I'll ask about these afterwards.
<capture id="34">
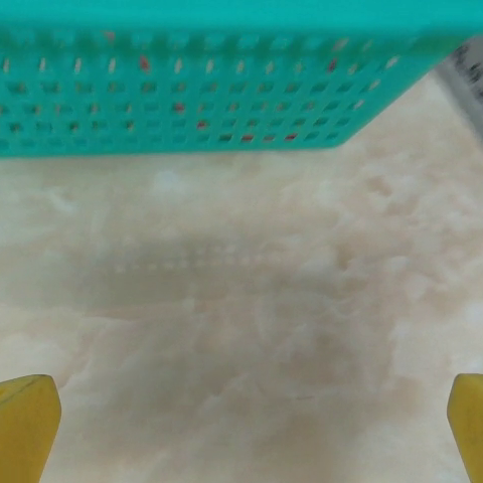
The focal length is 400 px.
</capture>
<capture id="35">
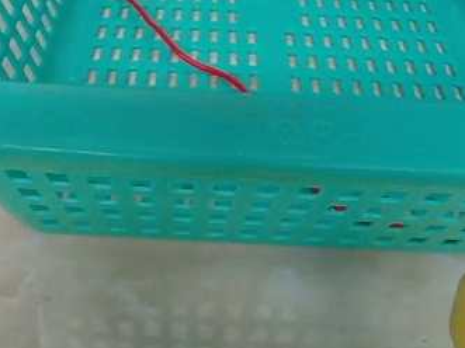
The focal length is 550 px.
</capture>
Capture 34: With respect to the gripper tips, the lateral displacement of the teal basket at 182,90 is 2.5 cm left.
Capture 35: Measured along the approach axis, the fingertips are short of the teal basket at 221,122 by 1.5 cm.
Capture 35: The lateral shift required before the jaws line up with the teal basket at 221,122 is 0.7 cm right.
